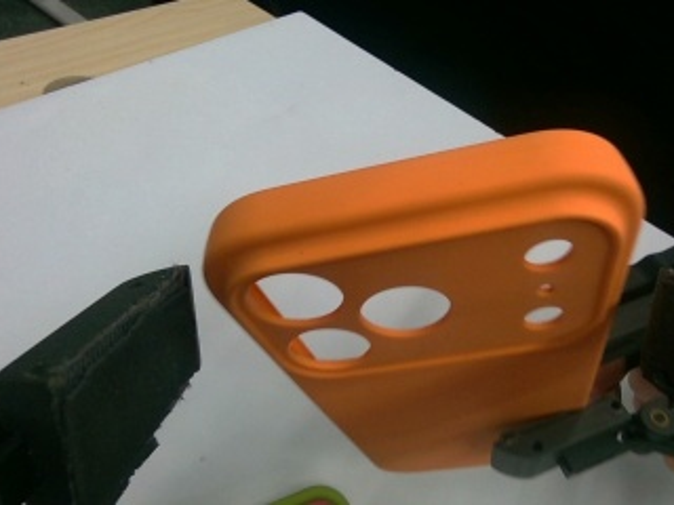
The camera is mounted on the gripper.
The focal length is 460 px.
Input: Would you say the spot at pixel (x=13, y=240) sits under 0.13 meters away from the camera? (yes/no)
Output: No
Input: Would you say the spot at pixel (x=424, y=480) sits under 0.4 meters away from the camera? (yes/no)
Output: Yes
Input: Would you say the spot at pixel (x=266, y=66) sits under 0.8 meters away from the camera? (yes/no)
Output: Yes
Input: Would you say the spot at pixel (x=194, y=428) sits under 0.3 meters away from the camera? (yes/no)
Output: Yes
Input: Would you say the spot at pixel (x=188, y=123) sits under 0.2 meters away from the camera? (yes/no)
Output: No
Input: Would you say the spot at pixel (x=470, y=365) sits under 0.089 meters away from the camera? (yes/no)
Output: No
